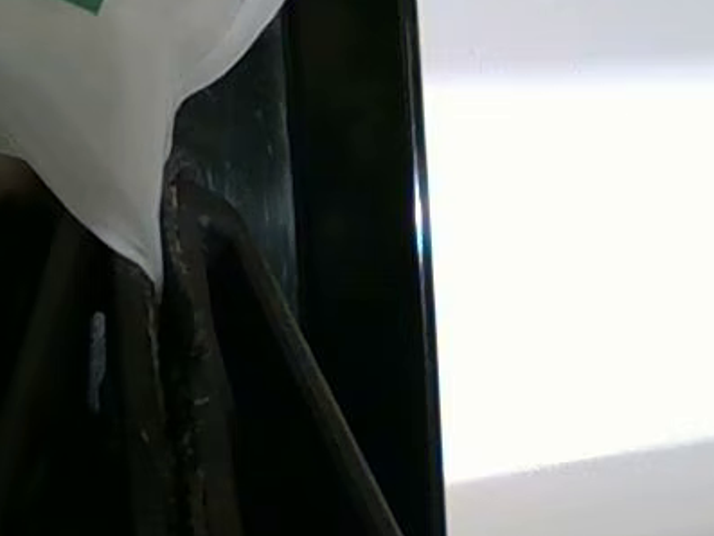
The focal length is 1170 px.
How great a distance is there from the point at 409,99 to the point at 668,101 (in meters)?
0.290

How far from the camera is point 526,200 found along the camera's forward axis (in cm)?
39.6

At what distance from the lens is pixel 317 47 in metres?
0.173

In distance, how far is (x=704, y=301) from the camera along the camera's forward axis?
15.69 inches

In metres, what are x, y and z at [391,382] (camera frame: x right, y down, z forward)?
(0.004, 0.015, 0.161)

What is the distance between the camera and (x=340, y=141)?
0.169 meters

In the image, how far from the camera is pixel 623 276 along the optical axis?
1.300ft

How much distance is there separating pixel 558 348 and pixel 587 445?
36 millimetres

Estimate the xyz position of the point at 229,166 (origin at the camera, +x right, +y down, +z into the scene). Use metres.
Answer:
(-0.020, -0.016, 0.181)

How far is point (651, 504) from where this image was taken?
1.065 ft

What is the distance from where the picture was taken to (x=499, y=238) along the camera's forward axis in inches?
15.27

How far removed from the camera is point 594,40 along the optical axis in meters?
0.420

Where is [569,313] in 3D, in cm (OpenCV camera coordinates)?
(6.1, 1.4, 38.2)

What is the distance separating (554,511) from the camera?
0.319 metres

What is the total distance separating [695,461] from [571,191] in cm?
9.9
